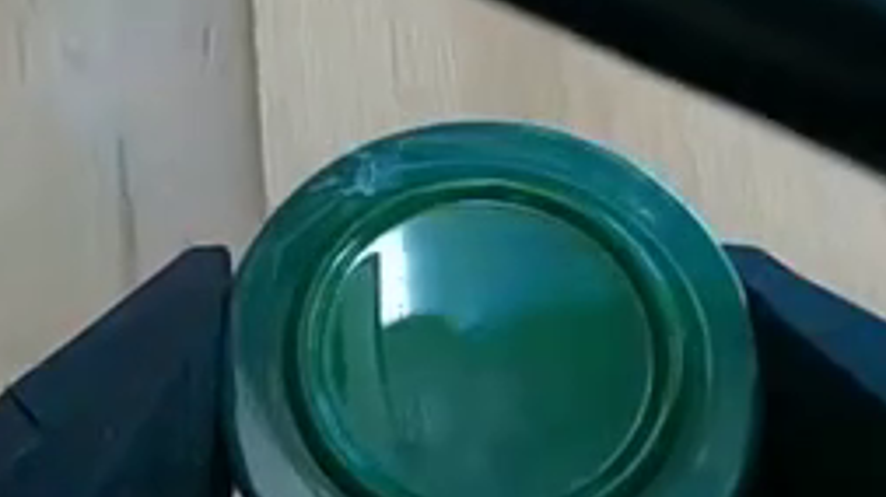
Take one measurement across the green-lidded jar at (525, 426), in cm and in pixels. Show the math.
Real span ≈ 4.0 cm
Opposite edges: (228, 421), (753, 430)
Span in the image = √((753 − 228)² + (430 − 421)²) = 525 px
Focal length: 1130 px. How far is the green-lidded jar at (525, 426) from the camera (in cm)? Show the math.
Distance from the camera = focal length × real span / span in the image = 1130 × 4.0 / 525 = 8.6 cm
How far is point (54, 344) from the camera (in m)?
0.24
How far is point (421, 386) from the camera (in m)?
0.09
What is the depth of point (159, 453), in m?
0.07
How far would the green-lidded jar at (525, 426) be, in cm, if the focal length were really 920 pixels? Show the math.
Distance from the camera = focal length × real span / span in the image = 920 × 4.0 / 525 = 7.0 cm
